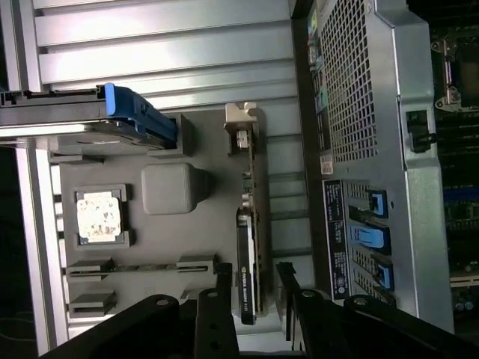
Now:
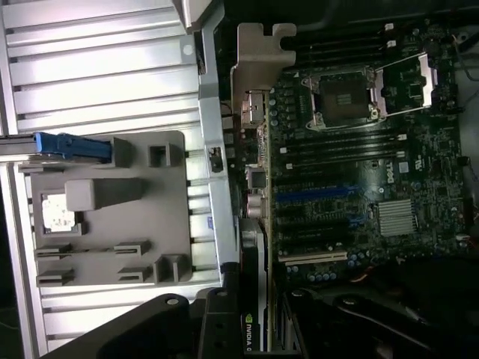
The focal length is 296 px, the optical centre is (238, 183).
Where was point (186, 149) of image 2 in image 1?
[268, 133]
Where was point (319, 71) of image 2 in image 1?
[455, 31]
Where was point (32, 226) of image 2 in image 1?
[59, 233]
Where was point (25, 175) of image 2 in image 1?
[52, 165]
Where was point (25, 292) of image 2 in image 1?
[47, 321]
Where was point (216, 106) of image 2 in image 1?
[424, 39]
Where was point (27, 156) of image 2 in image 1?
[82, 125]
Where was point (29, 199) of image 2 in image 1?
[56, 196]
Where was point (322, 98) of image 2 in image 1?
[459, 67]
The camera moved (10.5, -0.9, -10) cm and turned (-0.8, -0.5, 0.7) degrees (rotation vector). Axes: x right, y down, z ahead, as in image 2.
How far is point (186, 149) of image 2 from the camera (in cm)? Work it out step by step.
In image 1: (268, 133)
Lens distortion: small
Without the rotation = (268, 133) rotated by (0.8, 0.5, -0.7) degrees = (270, 128)
Disparity in x = 270 - 186 = 84 px
Pixels from centre = 270 - 238 = 32 px
Depth = (focal length · move right - pixels from centre · move ahead) / disparity = (296 · 10.5 - 32 · (-10)) / 84 = (3108 - (-320)) / 84 = 3428 / 84 = 40.8 cm
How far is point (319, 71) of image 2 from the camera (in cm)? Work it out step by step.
In image 1: (455, 31)
Lens distortion: small
Without the rotation = (455, 31) rotated by (0.8, 0.5, -0.7) degrees = (459, 22)
Disparity in x = 459 - 319 = 140 px
Pixels from centre = 459 - 238 = 221 px
Depth = (focal length · move right - pixels from centre · move ahead) / disparity = (296 · 10.5 - 221 · (-10)) / 140 = (3108 - (-2210)) / 140 = 5318 / 140 = 38.0 cm
